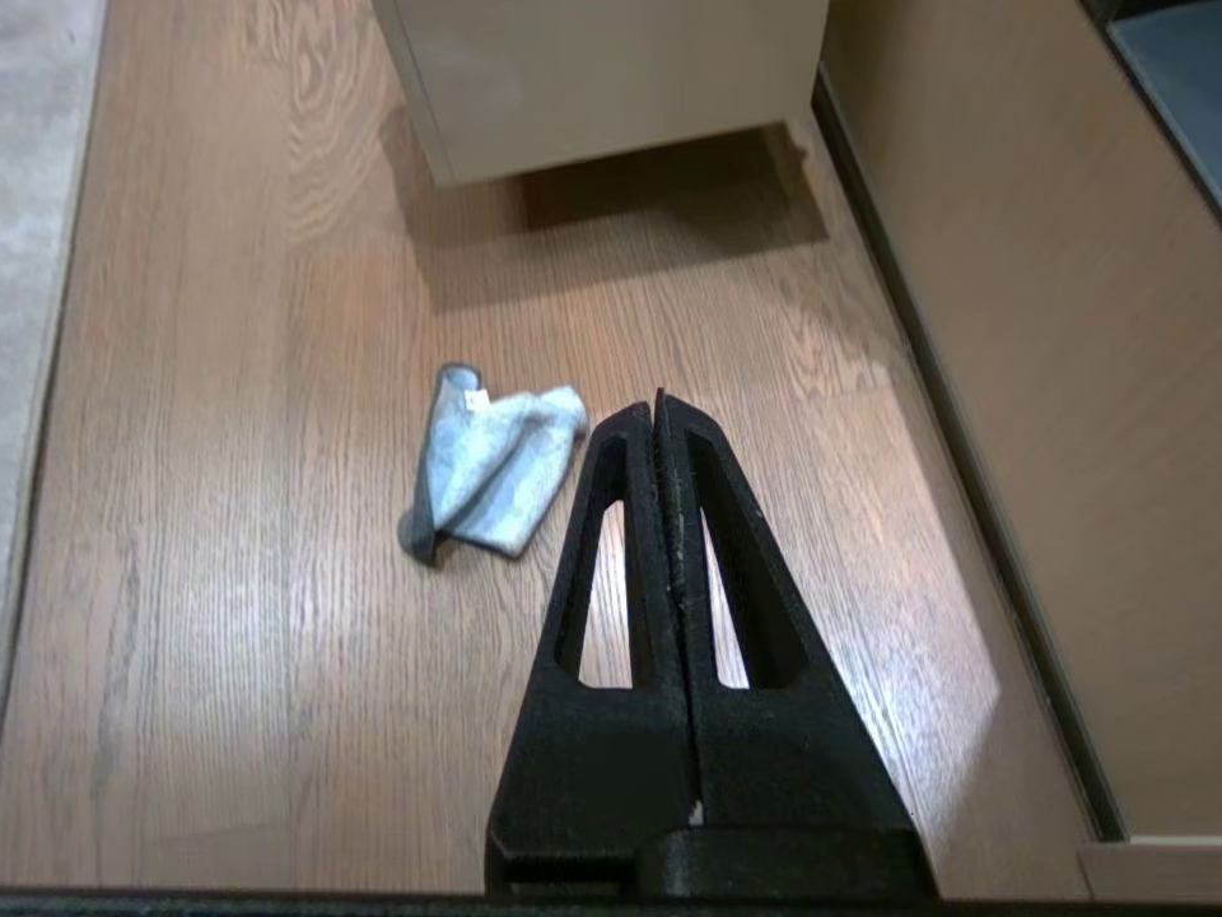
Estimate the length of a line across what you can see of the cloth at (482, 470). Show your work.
Actual span ≈ 12.6 cm
Opposite edges: (421, 454), (556, 490)
Span in the image = √((556 − 421)² + (490 − 454)²) = 140 px
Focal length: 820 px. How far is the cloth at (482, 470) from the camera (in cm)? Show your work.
Distance = focal length × actual span ÷ span in the image = 820 × 12.6 ÷ 140 = 73.8 cm
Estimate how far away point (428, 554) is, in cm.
74.4
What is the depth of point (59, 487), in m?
0.829
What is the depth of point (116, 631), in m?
0.756
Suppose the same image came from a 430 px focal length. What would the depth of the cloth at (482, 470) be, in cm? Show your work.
Distance = focal length × actual span ÷ span in the image = 430 × 12.6 ÷ 140 = 38.7 cm
